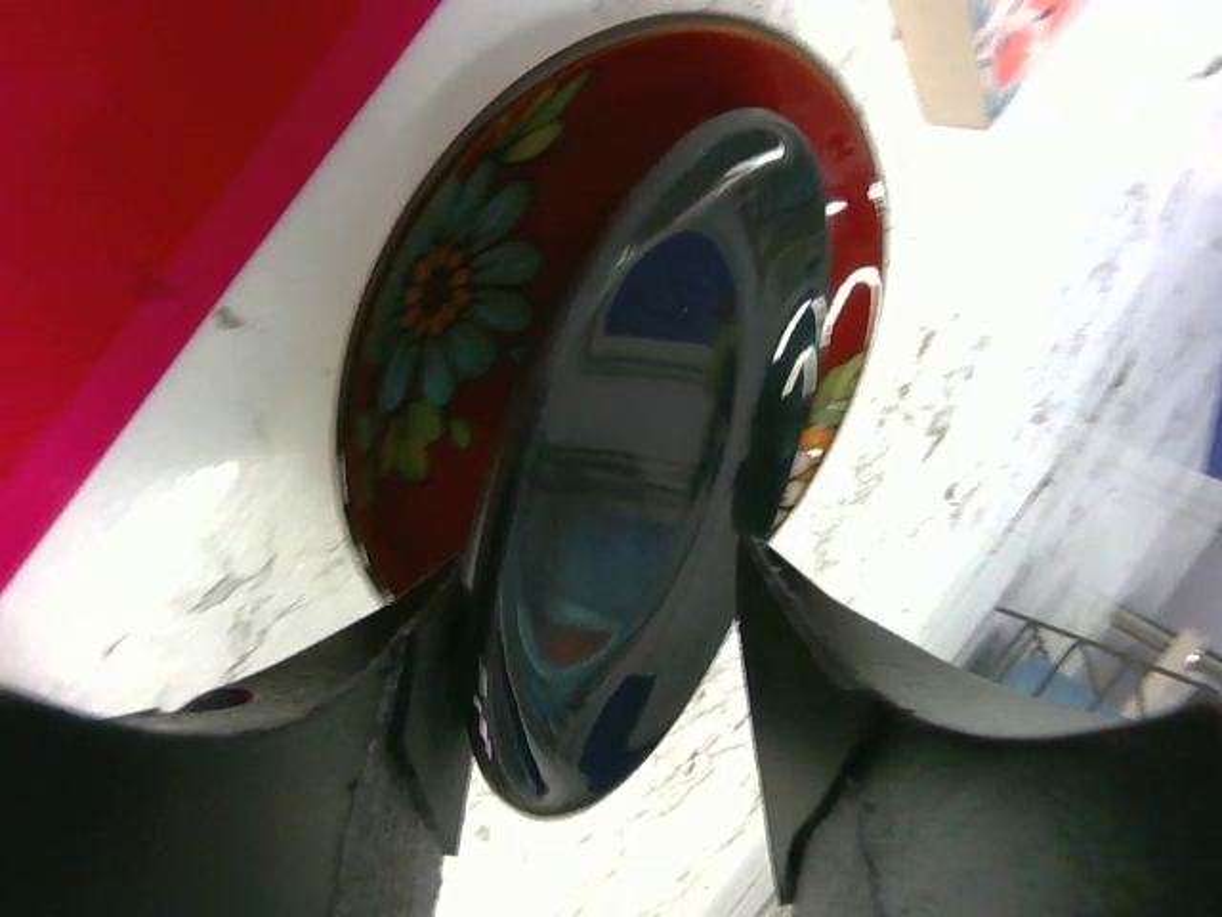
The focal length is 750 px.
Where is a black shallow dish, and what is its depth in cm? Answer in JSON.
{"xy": [646, 449], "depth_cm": 14.4}
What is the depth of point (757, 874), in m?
0.42
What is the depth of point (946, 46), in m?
0.20
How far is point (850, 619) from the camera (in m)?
0.10
